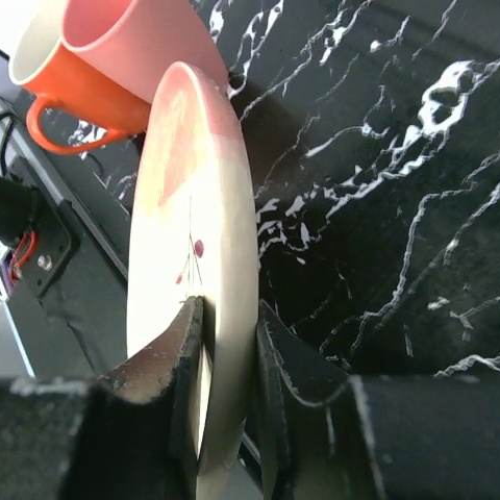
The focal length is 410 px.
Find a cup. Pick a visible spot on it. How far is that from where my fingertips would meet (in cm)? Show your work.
Where the fingertips would meet: at (229, 307), depth ≈ 14.9 cm
Cup: at (131, 39), depth ≈ 23.7 cm
Ahead = object depth - fingertip depth = 23.7 - 14.9 = 8.8 cm
Right of the fingertips ≈ -5.8 cm
Down from the fingertips ≈ -14.6 cm
Distance = √(ahead² + right² + down²) = √(8.8² + (-5.8)² + (-14.6)²) = 18.0 cm
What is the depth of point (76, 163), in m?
0.42
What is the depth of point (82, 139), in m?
0.43
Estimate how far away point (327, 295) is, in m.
0.23
